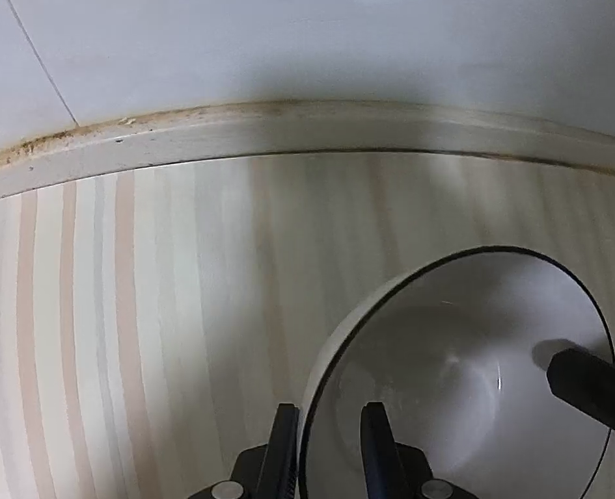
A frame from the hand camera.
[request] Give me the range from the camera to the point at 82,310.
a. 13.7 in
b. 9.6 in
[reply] b.
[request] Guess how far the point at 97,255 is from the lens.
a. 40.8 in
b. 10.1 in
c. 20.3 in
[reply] b.
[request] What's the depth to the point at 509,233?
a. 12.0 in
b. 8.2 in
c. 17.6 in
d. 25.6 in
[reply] a.
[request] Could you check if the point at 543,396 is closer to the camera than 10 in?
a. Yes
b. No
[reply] a.
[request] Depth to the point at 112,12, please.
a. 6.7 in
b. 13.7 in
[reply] a.
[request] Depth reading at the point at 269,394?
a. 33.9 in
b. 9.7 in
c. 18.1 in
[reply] b.
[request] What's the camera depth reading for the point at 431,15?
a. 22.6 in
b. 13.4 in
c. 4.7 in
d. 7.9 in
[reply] d.
